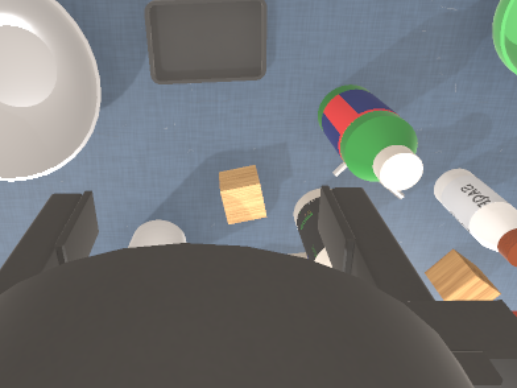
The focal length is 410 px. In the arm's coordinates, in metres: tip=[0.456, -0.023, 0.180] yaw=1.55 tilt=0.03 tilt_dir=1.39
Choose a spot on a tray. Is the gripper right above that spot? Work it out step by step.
Tray: pixel (206, 40)
Spot straight below the gripper: (204, 45)
Error right in the picture ≈ 0.002 m
Error up in the picture ≈ 0.004 m
Picture right, in the arm's axes = (cos(yaw), sin(yaw)) = (cos(1.55), sin(1.55)) = (0.021, 1.000)
Picture up, in the arm's axes = (-sin(yaw), cos(yaw)) = (-1.000, 0.021)
Move = error right × picture right + error up × picture up = 0.002 × (0.021, 1.000) + 0.004 × (-1.000, 0.021) = (-0.004, 0.002) m
New position = tip + move = (0.456, -0.023) + (-0.004, 0.002) = (0.452, -0.021) m
Length of the move = √((-0.004)² + 0.002²) = 0.004 m
Lined up (within 0.02 m)? 0.004 < 0.02, so yes
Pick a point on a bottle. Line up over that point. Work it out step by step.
Bottle: pixel (371, 137)
Spot straight below the gripper: (204, 45)
Error right in the picture ≈ 0.121 m
Error up in the picture ≈ -0.054 m
Picture right, in the arm's axes = (cos(yaw), sin(yaw)) = (cos(1.55), sin(1.55)) = (0.021, 1.000)
Picture up, in the arm's axes = (-sin(yaw), cos(yaw)) = (-1.000, 0.021)
Move = error right × picture right + error up × picture up = 0.121 × (0.021, 1.000) + (-0.054) × (-1.000, 0.021) = (0.057, 0.120) m
New position = tip + move = (0.456, -0.023) + (0.057, 0.120) = (0.513, 0.097) m
Length of the move = √(0.057² + 0.120²) = 0.133 m
Lined up to begin with (within 0.02 m)? 0.133 ≥ 0.02, so no
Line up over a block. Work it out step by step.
Block: pixel (242, 194)
Spot straight below the gripper: (204, 45)
Error right in the picture ≈ 0.030 m
Error up in the picture ≈ -0.133 m
Picture right, in the arm's axes = (cos(yaw), sin(yaw)) = (cos(1.55), sin(1.55)) = (0.021, 1.000)
Picture up, in the arm's axes = (-sin(yaw), cos(yaw)) = (-1.000, 0.021)
Move = error right × picture right + error up × picture up = 0.030 × (0.021, 1.000) + (-0.133) × (-1.000, 0.021) = (0.134, 0.027) m
New position = tip + move = (0.456, -0.023) + (0.134, 0.027) = (0.590, 0.004) m
Length of the move = √(0.134² + 0.027²) = 0.137 m
Lined up to begin with (within 0.02 m)? 0.137 ≥ 0.02, so no
